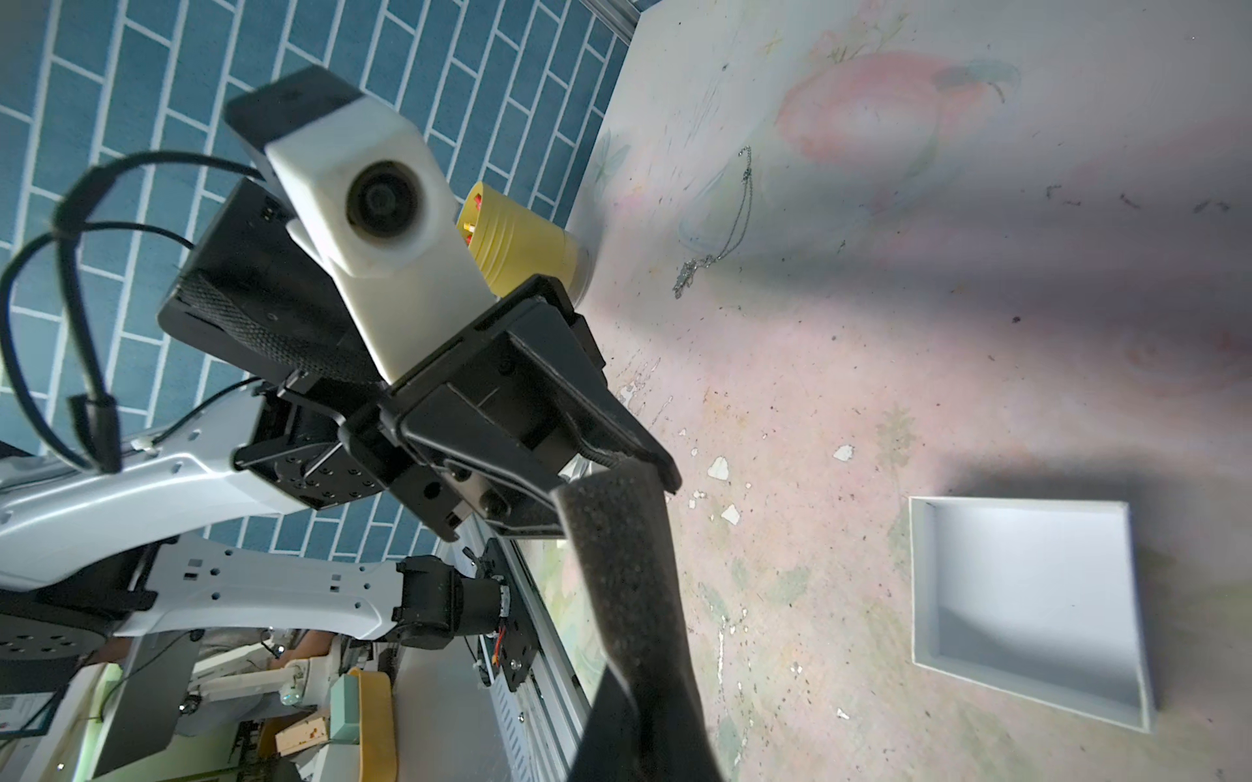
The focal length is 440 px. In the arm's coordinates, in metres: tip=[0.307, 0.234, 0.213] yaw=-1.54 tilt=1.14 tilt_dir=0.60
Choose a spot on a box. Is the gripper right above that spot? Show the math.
Box: at (1028, 625)
Spot straight below the gripper: (949, 634)
Gap right in the picture: about 0.031 m
Gap up in the picture: about 0.004 m
Picture right, in the arm's axes = (cos(yaw), sin(yaw)) = (cos(-1.54), sin(-1.54)) = (0.031, -1.000)
Picture up, in the arm's axes = (-sin(yaw), cos(yaw)) = (1.000, 0.031)
Move = gap right * picture right + gap up * picture up = 0.031 * (0.031, -1.000) + 0.004 * (1.000, 0.031) = (0.005, -0.031) m
Goal = tip + move = (0.307, 0.234) + (0.005, -0.031) = (0.312, 0.203) m
Length of the move = sqrt(0.005^2 + (-0.031)^2) = 0.031 m
Lined up (within 0.02 m)? 0.031 >= 0.02, so no
